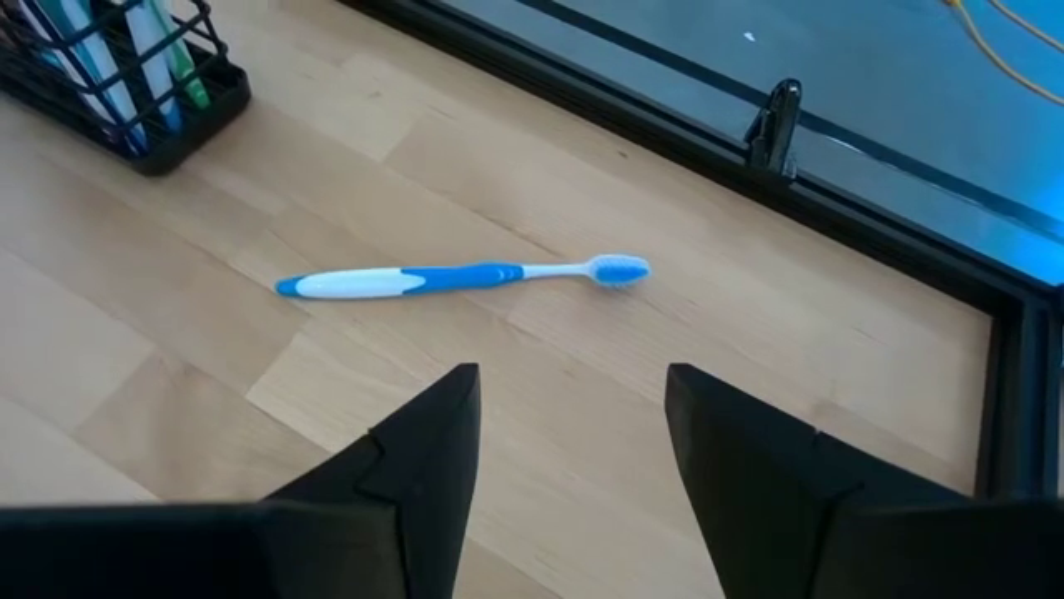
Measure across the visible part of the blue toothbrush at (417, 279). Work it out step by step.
Physical span ~ 18.2 cm
Edge pixels: (275, 286), (650, 269)
Span in the image = sqrt((650 - 275)**2 + (286 - 269)**2) = 375 px
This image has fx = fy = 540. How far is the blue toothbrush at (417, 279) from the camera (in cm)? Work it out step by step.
Distance from the camera = focal length * physical span / span in the image = 540 * 18.2 / 375 = 26.2 cm
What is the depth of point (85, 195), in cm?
27.1
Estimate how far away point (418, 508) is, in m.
0.063
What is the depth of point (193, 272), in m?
0.258
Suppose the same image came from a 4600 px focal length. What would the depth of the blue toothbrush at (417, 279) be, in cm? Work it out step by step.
Distance from the camera = focal length * physical span / span in the image = 4600 * 18.2 / 375 = 223.3 cm
